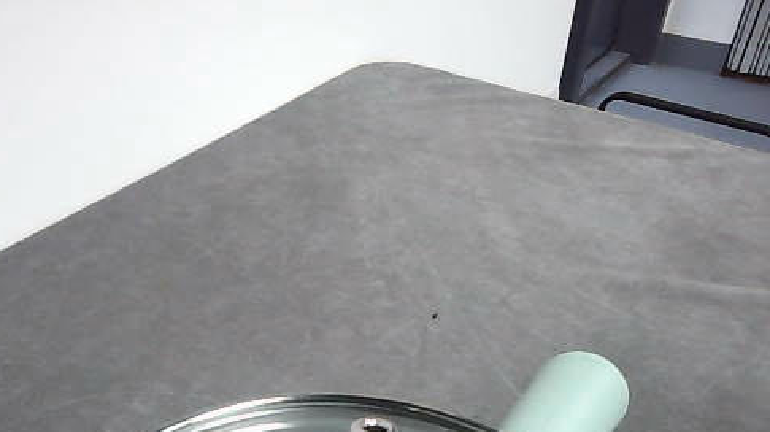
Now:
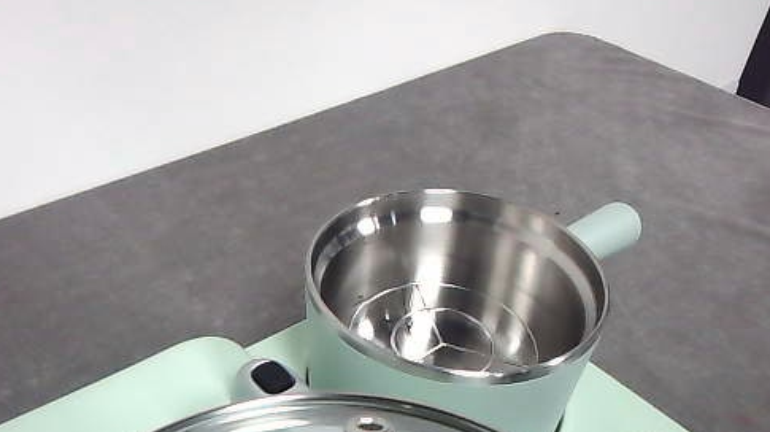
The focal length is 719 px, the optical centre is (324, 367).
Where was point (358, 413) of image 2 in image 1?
moved
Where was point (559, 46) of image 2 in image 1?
[375, 81]
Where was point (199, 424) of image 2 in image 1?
moved
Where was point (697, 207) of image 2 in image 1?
[610, 270]
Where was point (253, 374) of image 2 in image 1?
out of view
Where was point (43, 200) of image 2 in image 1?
out of view
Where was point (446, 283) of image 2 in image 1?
out of view
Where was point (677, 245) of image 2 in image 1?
[606, 335]
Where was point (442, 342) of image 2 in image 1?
out of view
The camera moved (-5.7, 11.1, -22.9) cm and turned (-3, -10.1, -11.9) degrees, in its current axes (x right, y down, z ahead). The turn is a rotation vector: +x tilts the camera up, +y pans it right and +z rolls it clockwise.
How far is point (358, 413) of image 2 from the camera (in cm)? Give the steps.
In image 1: it moved, so can't triangulate
Estimated depth ≈ 20.1 cm
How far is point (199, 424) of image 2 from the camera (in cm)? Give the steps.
In image 1: it moved, so can't triangulate
Estimated depth ≈ 19.3 cm
